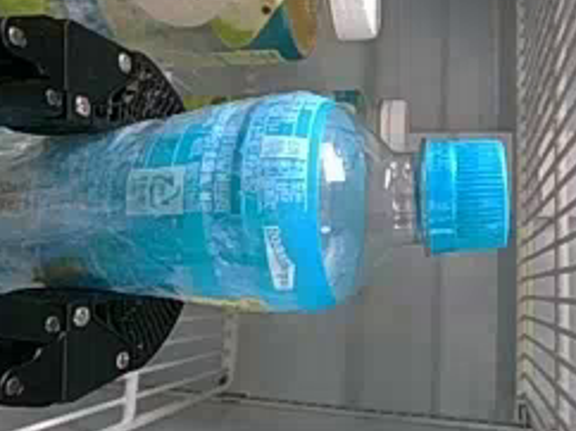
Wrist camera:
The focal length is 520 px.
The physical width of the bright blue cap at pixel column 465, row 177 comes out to 2.3cm.
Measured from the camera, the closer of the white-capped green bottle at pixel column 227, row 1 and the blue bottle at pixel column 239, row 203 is the blue bottle.
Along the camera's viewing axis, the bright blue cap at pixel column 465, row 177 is 14.0cm out.
